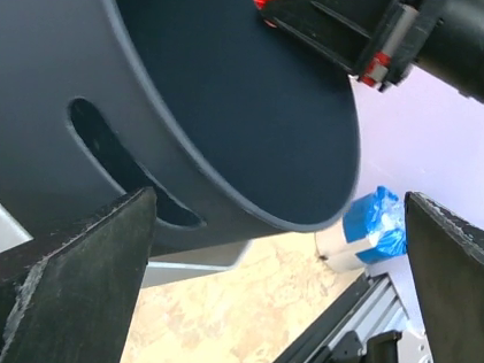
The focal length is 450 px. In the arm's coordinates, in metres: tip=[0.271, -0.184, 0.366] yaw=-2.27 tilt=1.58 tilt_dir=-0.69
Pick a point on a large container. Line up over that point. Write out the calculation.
Large container: at (105, 60)
Going straight down, the gripper lands at: (241, 217)
Error right in the picture ~ -0.064 m
Error up in the picture ~ 0.019 m
Picture right, in the arm's axes = (cos(yaw), sin(yaw)) = (cos(-2.27), sin(-2.27)) = (-0.644, -0.765)
Picture up, in the arm's axes = (-sin(yaw), cos(yaw)) = (0.765, -0.644)
Move = error right * picture right + error up * picture up = -0.064 * (-0.644, -0.765) + 0.019 * (0.765, -0.644) = (0.056, 0.037) m
Target = tip + move = (0.271, -0.184) + (0.056, 0.037) = (0.327, -0.147) m
Distance to move = sqrt(0.056**2 + 0.037**2) = 0.067 m
Lined up before the move (within 0.02 m)? 0.067 >= 0.02, so no
